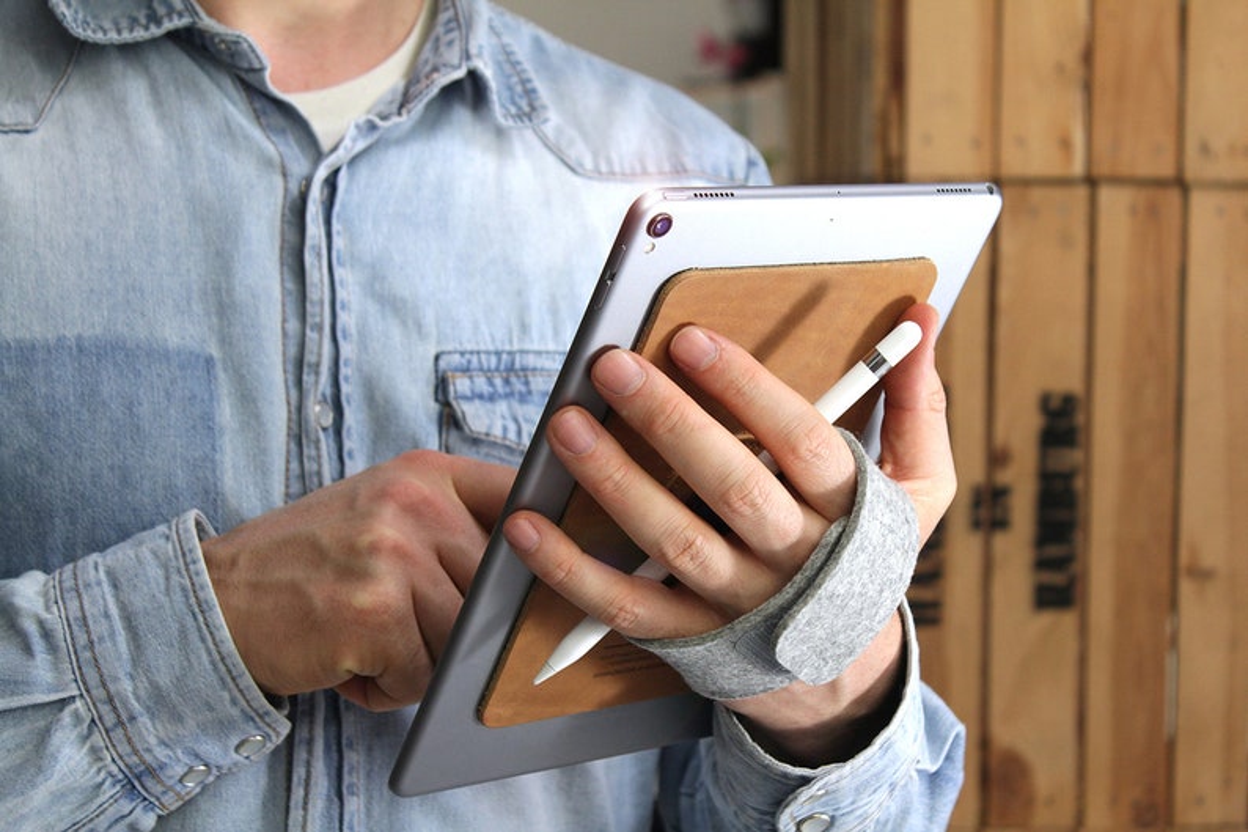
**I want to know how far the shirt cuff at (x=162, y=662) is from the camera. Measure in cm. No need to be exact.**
68 cm

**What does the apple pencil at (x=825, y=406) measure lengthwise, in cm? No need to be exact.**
17 cm

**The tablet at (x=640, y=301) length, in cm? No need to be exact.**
24 cm

